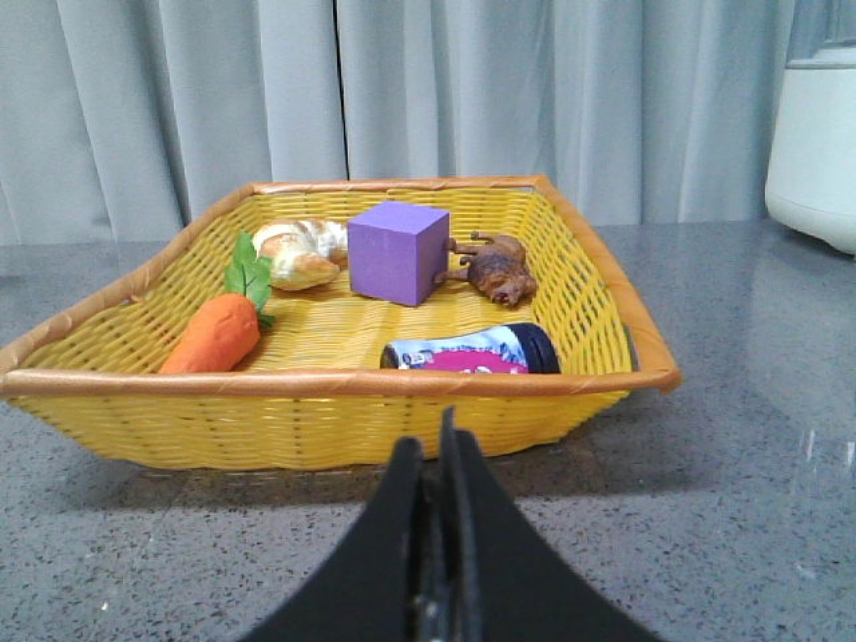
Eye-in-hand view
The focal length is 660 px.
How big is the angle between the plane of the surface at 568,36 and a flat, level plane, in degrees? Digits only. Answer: 86
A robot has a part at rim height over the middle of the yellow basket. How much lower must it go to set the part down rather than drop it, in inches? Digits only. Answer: 2.8
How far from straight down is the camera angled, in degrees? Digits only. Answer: 69
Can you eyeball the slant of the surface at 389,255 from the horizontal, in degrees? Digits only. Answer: 82
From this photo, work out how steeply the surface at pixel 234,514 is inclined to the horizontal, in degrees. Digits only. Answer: 0
